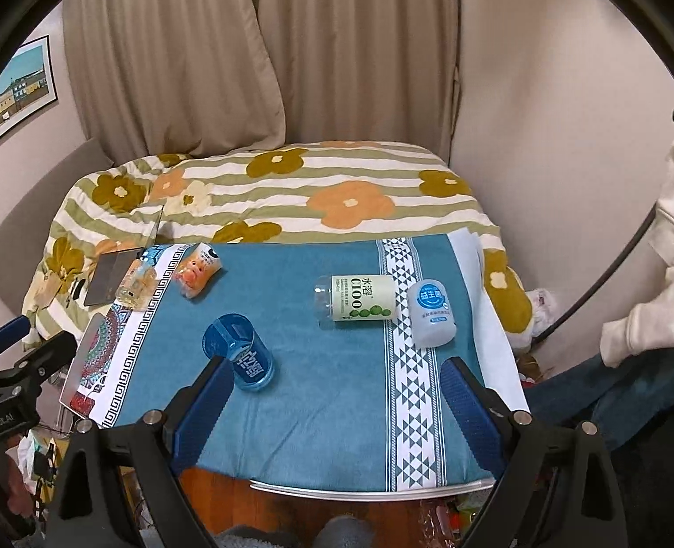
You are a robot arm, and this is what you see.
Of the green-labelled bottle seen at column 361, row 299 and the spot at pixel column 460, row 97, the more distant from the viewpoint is the spot at pixel column 460, row 97.
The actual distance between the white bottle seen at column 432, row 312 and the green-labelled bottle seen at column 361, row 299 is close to 3.6 inches.
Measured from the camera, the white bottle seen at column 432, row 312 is 12.7 inches away.
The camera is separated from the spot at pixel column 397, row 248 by 19.2 inches.
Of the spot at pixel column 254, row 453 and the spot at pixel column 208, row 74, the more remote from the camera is the spot at pixel column 208, row 74.
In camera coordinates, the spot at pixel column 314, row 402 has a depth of 12.1 inches.
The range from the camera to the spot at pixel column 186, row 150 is 54.5 inches.
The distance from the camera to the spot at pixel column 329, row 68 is 42.9 inches.
